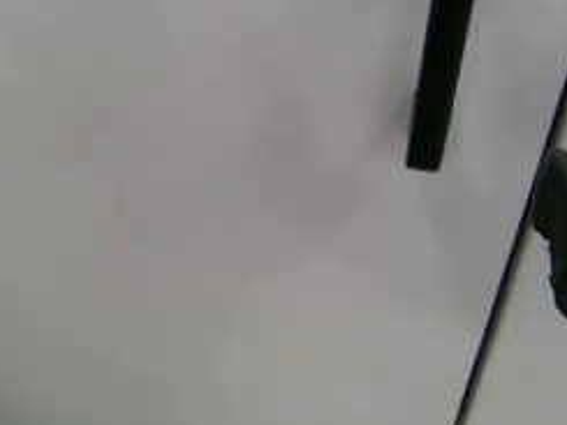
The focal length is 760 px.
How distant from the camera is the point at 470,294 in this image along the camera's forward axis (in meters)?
0.28

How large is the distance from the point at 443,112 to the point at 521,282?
0.08m

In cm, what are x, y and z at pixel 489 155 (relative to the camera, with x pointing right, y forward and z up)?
(6.3, 24.3, 1.8)

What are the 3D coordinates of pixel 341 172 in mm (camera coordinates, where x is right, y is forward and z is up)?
(19, 260, 14)

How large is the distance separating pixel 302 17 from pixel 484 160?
0.240 feet

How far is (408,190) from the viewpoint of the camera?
25.8 centimetres

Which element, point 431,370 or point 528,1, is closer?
point 528,1

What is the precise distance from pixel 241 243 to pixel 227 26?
8.9cm

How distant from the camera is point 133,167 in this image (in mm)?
280

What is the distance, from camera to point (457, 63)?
211 mm

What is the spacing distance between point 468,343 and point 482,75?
0.11m

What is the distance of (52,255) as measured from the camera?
32.4 cm

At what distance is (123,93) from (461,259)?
0.13 metres

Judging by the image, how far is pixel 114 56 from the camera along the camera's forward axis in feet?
0.83

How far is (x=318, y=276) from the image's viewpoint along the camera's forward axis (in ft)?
0.95

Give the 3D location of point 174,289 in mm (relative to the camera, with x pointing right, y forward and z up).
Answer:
(-47, 315, -33)

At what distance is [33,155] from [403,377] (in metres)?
0.17

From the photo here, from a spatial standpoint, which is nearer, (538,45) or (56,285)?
(538,45)

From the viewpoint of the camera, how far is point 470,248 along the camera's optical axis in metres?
0.27

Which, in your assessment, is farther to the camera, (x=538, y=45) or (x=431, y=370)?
(x=431, y=370)

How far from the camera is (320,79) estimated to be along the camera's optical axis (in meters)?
0.24
